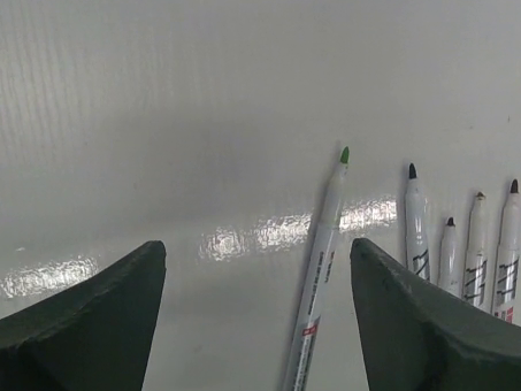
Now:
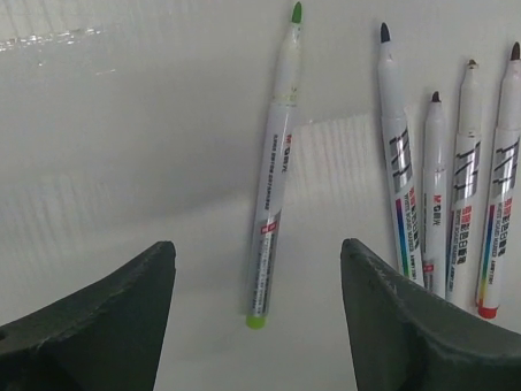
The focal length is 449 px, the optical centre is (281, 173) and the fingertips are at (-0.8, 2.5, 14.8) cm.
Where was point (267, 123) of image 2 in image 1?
[314, 240]
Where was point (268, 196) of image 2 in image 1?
[312, 303]
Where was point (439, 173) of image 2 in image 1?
[453, 284]
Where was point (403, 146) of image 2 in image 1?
[424, 263]
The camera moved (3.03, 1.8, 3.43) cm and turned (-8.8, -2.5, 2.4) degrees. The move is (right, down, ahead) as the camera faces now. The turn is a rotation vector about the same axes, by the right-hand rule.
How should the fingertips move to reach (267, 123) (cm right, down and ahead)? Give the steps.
Match in image 1: (314, 240)
Lens distortion: small
With the camera's turn undone = (314, 240) rotated by (8.8, 2.5, -2.4) degrees = (335, 169)
Shift in x = 335 - 267 = 68 px
Pixels from centre = 335 - 281 = 54 px
Depth = (focal length × move right - pixels from centre × move ahead) / shift = (449 × 3.03 - 54 × 3.43) / 68 = (1360.47 - 185.22) / 68 = 1175.25 / 68 = 17.3 cm
Right of the camera = (x - centre x) × depth / focal length = (267 - 281) × 17.3 / 449 = -0.5 cm
Down from the camera = (y - centre y) × depth / focal length = (123 - 173) × 17.3 / 449 = -1.9 cm
From the fingertips = (right, down, depth) - fingertips = (-0.5, -1.9, 17.3) - (-0.8, 2.5, 14.8) = (0.3, -4.4, 2.5) cm
Between the fingers? no
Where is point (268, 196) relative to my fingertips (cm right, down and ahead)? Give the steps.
Match in image 1: (312, 303)
Lens distortion: small
With the camera's turn undone = (312, 303) rotated by (8.8, 2.5, -2.4) degrees = (334, 230)
Shift in x = 334 - 268 = 66 px
Pixels from centre = 334 - 281 = 53 px
Depth = (focal length × move right - pixels from centre × move ahead) / shift = (449 × 3.03 - 53 × 3.43) / 66 = (1360.47 - 181.79) / 66 = 1178.68 / 66 = 17.9 cm
Right of the camera = (x - centre x) × depth / focal length = (268 - 281) × 17.9 / 449 = -0.5 cm
Down from the camera = (y - centre y) × depth / focal length = (196 - 173) × 17.9 / 449 = 0.9 cm
From the fingertips = (right, down, depth) - fingertips = (-0.5, 0.9, 17.9) - (-0.8, 2.5, 14.8) = (0.3, -1.6, 3.1) cm
Between the fingers? no
